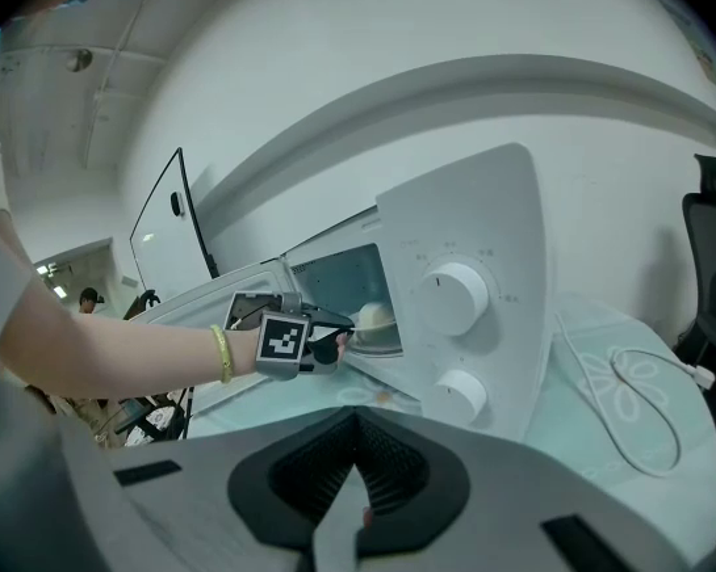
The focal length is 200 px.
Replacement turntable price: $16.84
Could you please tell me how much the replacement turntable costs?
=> $16.84
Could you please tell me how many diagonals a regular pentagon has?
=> Five
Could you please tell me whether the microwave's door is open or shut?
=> Open
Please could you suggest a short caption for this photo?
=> Reaching into a white microwave with a gripper
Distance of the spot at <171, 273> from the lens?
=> 0.914 m
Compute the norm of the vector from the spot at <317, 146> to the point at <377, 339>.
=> 0.838 m
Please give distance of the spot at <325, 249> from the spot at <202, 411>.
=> 0.460 m
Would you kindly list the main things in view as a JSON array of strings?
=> ["white microwave", "person's arm", "yellow-green bracelet", "gripper with a black-and-white marker", "white power cord", "black chair", "whiteboard", "table with a pale flowered cover"]
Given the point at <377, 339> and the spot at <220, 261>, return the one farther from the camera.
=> the spot at <220, 261>
